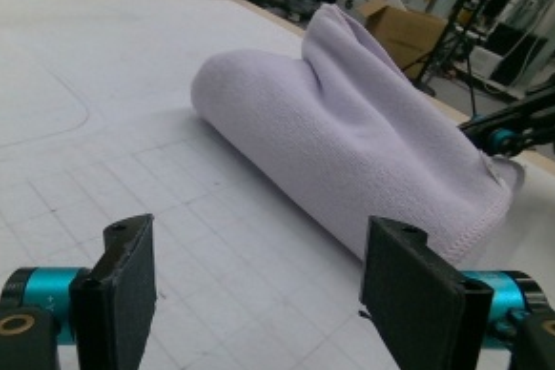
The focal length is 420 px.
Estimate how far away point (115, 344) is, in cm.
7.1
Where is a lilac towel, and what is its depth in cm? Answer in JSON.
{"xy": [325, 117], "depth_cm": 22.6}
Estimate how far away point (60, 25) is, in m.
0.350
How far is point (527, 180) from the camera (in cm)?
34.7
